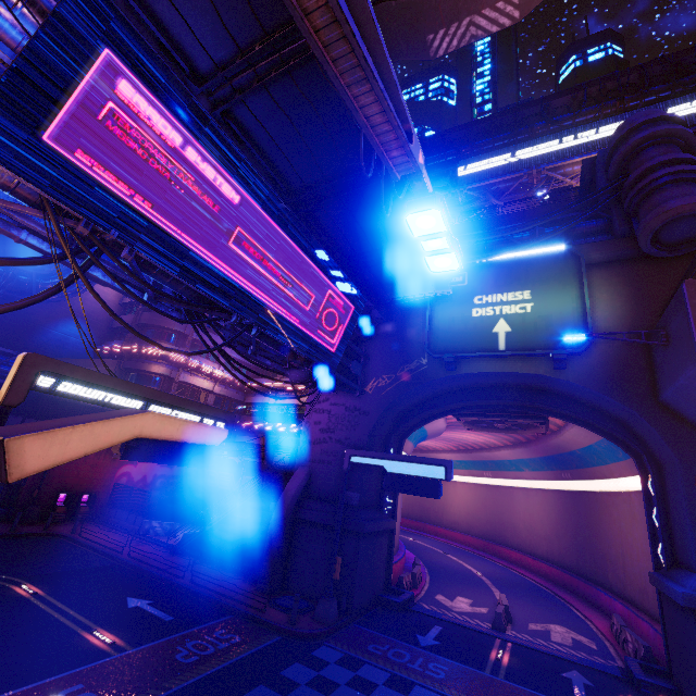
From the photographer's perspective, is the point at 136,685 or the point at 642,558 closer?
the point at 136,685

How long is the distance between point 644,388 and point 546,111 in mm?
37789

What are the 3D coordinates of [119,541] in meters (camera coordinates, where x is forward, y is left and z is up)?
(22.66, 14.90, -12.57)

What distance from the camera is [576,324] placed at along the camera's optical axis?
16.3m

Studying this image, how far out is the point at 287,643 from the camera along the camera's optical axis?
13.1 meters

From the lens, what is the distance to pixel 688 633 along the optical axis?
1192cm

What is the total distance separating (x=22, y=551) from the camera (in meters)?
18.6

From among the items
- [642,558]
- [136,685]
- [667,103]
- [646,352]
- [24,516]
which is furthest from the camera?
[667,103]

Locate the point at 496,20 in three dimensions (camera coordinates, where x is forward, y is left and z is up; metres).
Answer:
(5.21, -2.22, 4.91)

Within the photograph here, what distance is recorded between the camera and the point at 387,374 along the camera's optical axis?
20.6 metres

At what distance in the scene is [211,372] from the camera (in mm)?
38094

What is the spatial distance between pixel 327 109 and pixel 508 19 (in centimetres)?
602

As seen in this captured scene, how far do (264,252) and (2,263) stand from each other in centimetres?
689

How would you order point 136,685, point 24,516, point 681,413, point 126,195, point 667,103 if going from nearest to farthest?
point 126,195
point 136,685
point 681,413
point 24,516
point 667,103

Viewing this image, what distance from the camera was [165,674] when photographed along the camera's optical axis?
402 inches

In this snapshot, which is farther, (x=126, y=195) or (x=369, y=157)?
(x=369, y=157)

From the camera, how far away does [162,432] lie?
2275 mm

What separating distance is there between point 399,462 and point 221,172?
13.6 m

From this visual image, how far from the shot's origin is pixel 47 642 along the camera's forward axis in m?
10.9

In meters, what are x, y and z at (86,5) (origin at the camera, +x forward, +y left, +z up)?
(7.31, 5.49, 7.18)

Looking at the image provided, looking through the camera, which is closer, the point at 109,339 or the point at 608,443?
the point at 608,443

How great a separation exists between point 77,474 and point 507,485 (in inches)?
1679

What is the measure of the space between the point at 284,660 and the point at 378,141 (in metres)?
15.7
